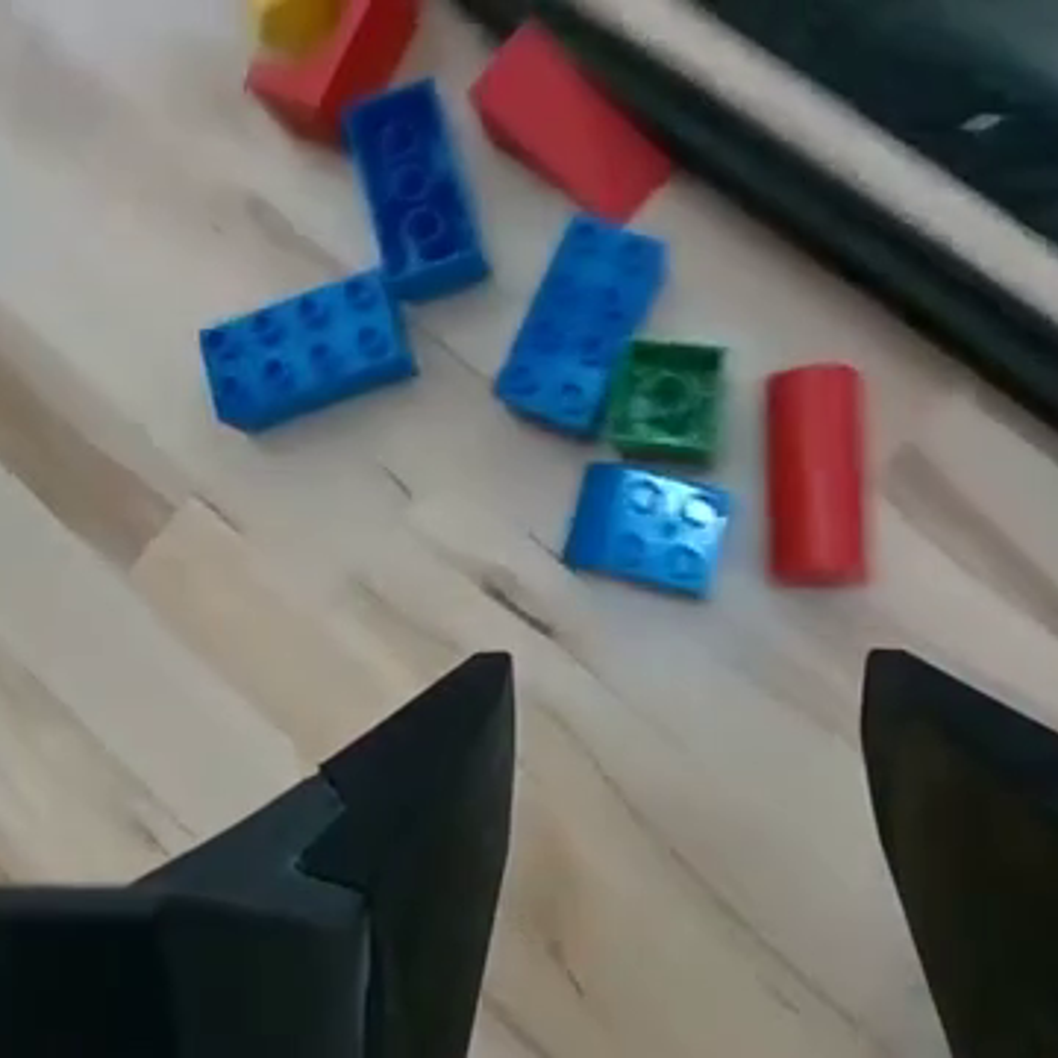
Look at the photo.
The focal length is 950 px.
Which one, the red block at (559, 127) or the blue block at (312, 351), is not the rightmost of the two?
Answer:
the blue block
In a photo editor, should I drag the blue block at (312, 351) right or left to bring it horizontally closer to the red cylinder at (815, 395)?
Answer:
right
If you walked around to the far side and faced the camera, would the small blue plastic brick at (415, 186) be on your right or left relative to the red cylinder at (815, 395)?
Answer:
right
